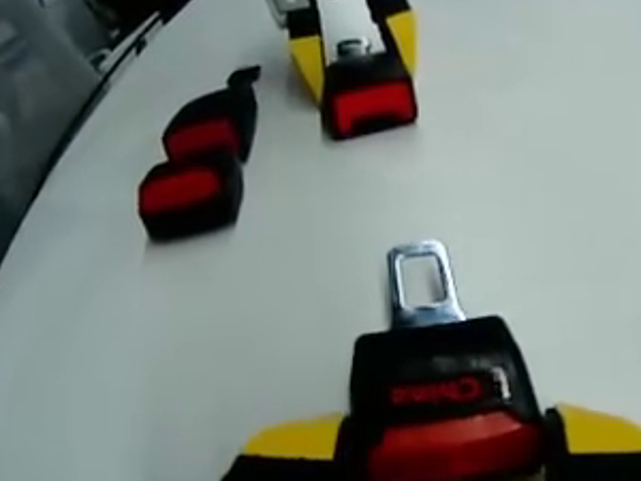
<question>Tell me how much more distant the point at (216, 41) is than the point at (206, 394). (Unit: millimeters) Leave out the unit.</question>
<answer>333</answer>
<question>So how far away from us is the point at (283, 298) in this picture (millimeters)? Leave out the unit.</question>
<answer>180</answer>
<question>Farther one, the point at (366, 197) or the point at (300, 392)?</question>
<answer>point at (366, 197)</answer>
